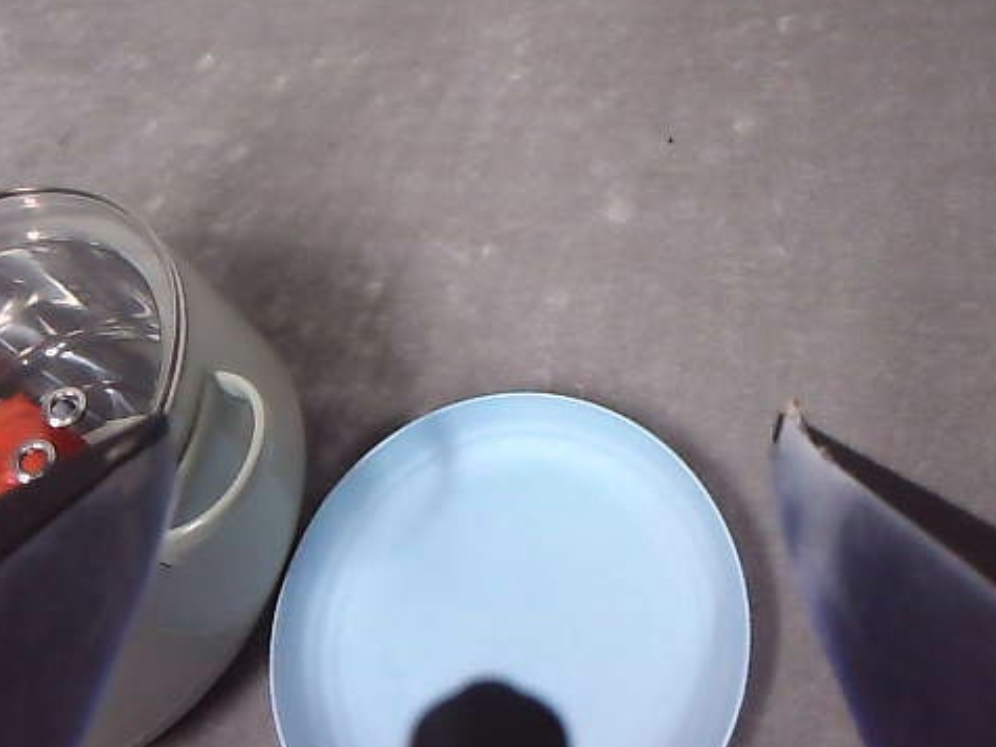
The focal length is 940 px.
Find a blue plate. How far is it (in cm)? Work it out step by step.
Location: (526, 542)
Endpoints: (287, 577), (741, 577)
Span in pixels = 741 - 287 = 454 px
True span ≈ 19.5 cm
Distance = focal length × true span / span in pixels = 940 × 19.5 / 454 = 40.4 cm
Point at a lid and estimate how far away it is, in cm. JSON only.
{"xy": [5, 331], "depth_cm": 47.3}
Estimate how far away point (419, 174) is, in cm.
58.2
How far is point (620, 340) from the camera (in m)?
0.472
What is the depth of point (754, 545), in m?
0.396
